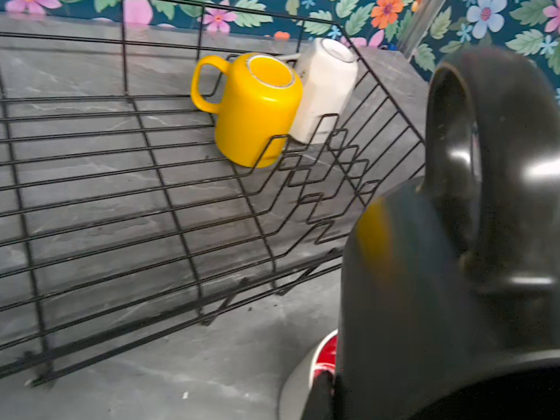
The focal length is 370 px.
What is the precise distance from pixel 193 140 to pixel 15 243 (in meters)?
0.195

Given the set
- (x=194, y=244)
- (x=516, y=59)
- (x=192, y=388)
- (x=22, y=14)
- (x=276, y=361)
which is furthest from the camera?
(x=22, y=14)

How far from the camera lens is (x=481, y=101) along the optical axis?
66mm

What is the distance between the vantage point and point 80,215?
38.5 cm

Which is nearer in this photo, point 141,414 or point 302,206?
point 141,414

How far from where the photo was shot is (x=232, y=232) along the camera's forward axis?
1.381ft

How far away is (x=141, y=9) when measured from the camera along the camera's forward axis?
58.8 centimetres

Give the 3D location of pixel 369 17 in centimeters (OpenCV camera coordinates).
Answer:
(19.5, -39.0, 76.3)

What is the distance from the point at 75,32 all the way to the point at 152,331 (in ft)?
1.298

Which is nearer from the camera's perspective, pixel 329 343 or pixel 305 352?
pixel 329 343

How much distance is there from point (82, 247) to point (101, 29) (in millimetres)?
328

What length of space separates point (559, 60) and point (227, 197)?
638mm

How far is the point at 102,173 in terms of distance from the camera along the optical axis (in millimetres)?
417

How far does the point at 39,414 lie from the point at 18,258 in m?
0.117

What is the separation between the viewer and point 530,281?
0.208ft

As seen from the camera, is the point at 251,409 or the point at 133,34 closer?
the point at 251,409

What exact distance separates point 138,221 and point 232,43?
361 mm

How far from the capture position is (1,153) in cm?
40.0

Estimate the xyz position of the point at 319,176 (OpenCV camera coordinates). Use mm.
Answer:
(57, -44, 510)

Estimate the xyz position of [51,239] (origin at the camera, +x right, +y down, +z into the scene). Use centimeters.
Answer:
(-18.8, 2.1, 36.6)

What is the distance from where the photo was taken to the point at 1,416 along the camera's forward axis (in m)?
0.296

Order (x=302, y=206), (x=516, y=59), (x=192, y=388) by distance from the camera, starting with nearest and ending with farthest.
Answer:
(x=516, y=59), (x=192, y=388), (x=302, y=206)

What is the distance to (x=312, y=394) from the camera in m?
0.081
